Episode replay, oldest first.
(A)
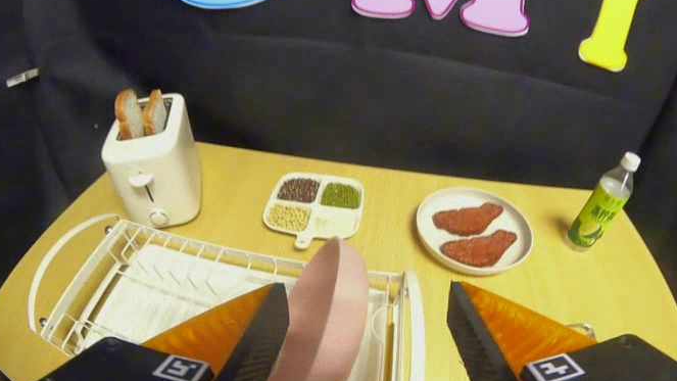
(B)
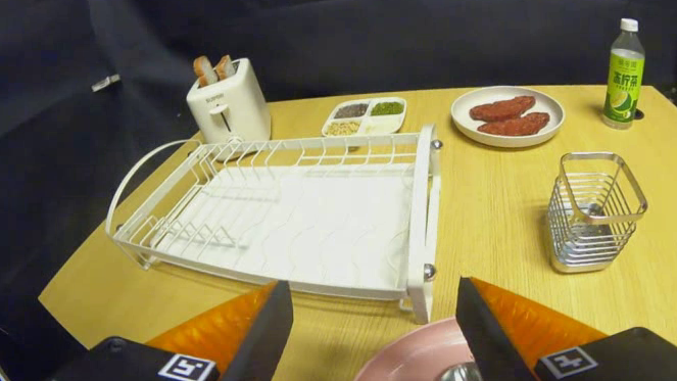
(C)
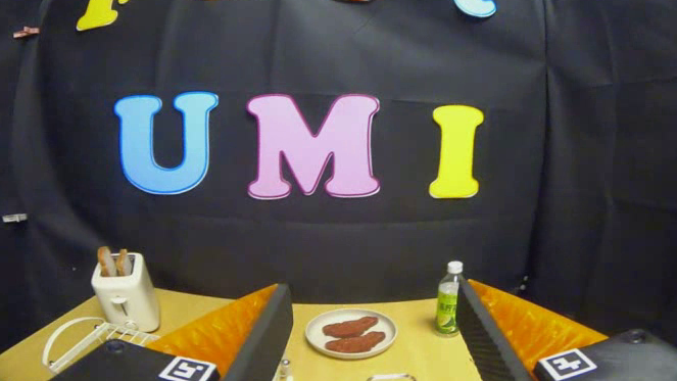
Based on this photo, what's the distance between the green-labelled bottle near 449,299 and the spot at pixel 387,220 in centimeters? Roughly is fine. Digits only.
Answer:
34
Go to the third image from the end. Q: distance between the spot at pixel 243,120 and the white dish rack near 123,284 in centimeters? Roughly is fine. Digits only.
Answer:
45
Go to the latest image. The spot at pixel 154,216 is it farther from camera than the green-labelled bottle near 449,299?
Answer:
yes
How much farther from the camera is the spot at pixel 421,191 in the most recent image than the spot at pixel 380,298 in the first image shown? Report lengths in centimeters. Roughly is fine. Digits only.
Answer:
49
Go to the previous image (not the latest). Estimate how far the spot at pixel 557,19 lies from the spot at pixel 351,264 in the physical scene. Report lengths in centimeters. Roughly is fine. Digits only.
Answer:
74
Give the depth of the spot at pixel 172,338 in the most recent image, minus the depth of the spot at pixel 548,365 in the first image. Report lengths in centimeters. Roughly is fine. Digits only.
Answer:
3
